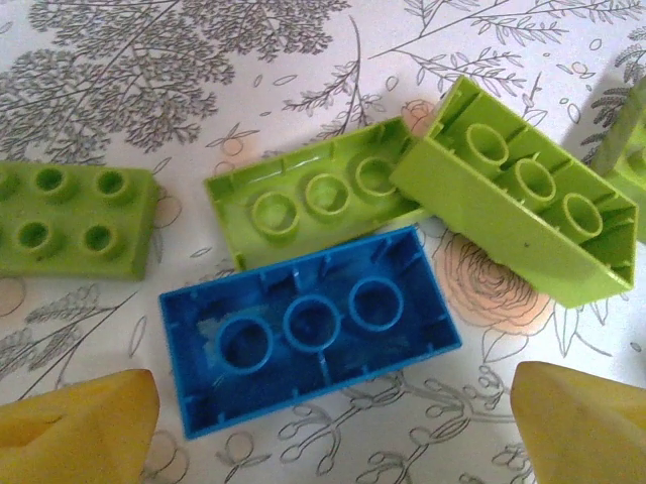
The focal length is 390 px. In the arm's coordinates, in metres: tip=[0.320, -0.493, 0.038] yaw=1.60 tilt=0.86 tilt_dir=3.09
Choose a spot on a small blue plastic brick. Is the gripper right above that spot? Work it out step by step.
Small blue plastic brick: at (275, 337)
Spot straight below the gripper: (334, 386)
Error right in the picture ≈ -0.014 m
Error up in the picture ≈ 0.011 m
Picture right, in the arm's axes = (cos(yaw), sin(yaw)) = (cos(1.60), sin(1.60)) = (-0.029, 1.000)
Picture up, in the arm's axes = (-sin(yaw), cos(yaw)) = (-1.000, -0.029)
Move = error right × picture right + error up × picture up = -0.014 × (-0.029, 1.000) + 0.011 × (-1.000, -0.029) = (-0.011, -0.014) m
Goal = tip + move = (0.320, -0.493) + (-0.011, -0.014) = (0.309, -0.507) m
Length of the move = √((-0.011)² + (-0.014)²) = 0.018 m
Lined up (within 0.02 m)? 0.018 < 0.02, so yes
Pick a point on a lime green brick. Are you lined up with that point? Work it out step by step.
Lime green brick: at (620, 158)
Spot straight below the gripper: (334, 386)
Error right in the picture ≈ 0.089 m
Error up in the picture ≈ 0.063 m
Picture right, in the arm's axes = (cos(yaw), sin(yaw)) = (cos(1.60), sin(1.60)) = (-0.029, 1.000)
Picture up, in the arm's axes = (-sin(yaw), cos(yaw)) = (-1.000, -0.029)
Move = error right × picture right + error up × picture up = 0.089 × (-0.029, 1.000) + 0.063 × (-1.000, -0.029) = (-0.066, 0.087) m
Goal = tip + move = (0.320, -0.493) + (-0.066, 0.087) = (0.254, -0.406) m
Length of the move = √((-0.066)² + 0.087²) = 0.109 m
Lined up (within 0.02 m)? 0.109 ≥ 0.02, so no
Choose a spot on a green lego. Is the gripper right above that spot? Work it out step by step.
Green lego: at (561, 247)
Spot straight below the gripper: (334, 386)
Error right in the picture ≈ 0.055 m
Error up in the picture ≈ 0.030 m
Picture right, in the arm's axes = (cos(yaw), sin(yaw)) = (cos(1.60), sin(1.60)) = (-0.029, 1.000)
Picture up, in the arm's axes = (-sin(yaw), cos(yaw)) = (-1.000, -0.029)
Move = error right × picture right + error up × picture up = 0.055 × (-0.029, 1.000) + 0.030 × (-1.000, -0.029) = (-0.032, 0.054) m
Goal = tip + move = (0.320, -0.493) + (-0.032, 0.054) = (0.288, -0.439) m
Length of the move = √((-0.032)² + 0.054²) = 0.063 m
Lined up (within 0.02 m)? 0.063 ≥ 0.02, so no
